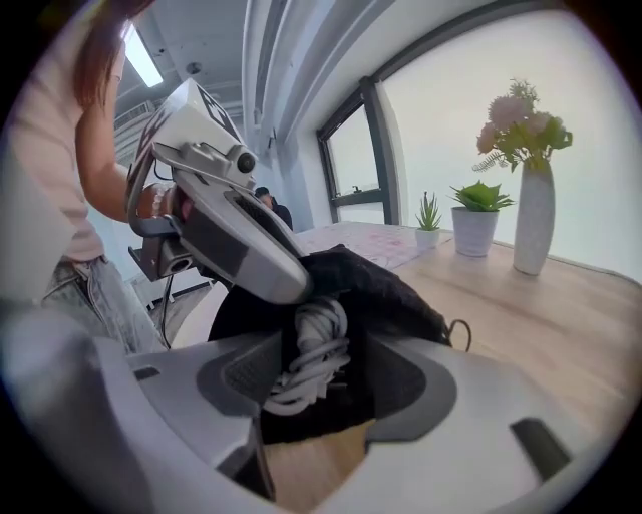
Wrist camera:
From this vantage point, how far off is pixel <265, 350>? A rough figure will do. Around 7 cm
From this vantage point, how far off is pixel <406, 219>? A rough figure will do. Around 103 cm
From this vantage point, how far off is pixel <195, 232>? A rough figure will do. Around 6 cm
